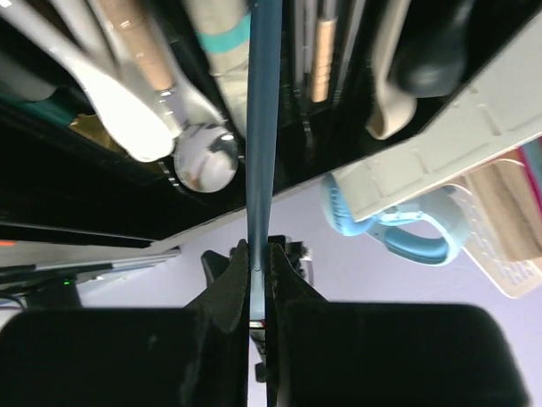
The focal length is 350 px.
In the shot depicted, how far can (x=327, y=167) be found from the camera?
0.263m

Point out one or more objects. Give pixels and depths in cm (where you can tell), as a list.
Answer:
- steel spoon (202, 161): 18.0 cm
- blue spoon (261, 121)

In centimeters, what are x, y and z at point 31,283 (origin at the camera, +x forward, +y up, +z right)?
(41.5, -9.7, -28.9)

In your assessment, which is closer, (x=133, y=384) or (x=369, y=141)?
(x=133, y=384)

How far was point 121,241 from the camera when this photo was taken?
0.754 feet

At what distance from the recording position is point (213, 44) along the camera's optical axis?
0.126 metres

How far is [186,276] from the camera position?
765 millimetres

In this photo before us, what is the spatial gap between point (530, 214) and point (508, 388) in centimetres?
42.5

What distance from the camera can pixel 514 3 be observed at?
138 millimetres

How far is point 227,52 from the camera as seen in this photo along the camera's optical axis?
0.438 ft

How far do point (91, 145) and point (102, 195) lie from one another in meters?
0.074

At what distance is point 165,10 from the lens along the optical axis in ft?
0.343

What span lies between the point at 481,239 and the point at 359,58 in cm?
38.4

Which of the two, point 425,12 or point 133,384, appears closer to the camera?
point 133,384

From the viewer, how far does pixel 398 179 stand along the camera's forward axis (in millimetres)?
367

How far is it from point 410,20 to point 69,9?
147 millimetres

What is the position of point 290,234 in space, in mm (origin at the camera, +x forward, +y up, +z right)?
(724, -64, 40)

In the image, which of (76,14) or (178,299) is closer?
(76,14)
